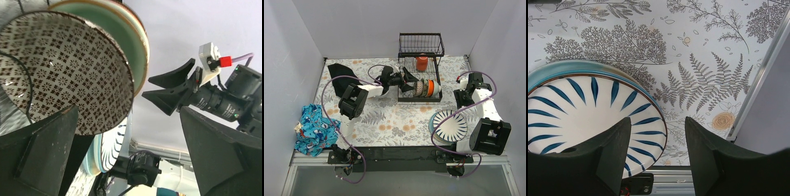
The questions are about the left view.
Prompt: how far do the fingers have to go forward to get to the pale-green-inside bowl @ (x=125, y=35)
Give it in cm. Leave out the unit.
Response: 5.8

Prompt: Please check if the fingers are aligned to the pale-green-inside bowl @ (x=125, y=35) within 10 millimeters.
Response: No.

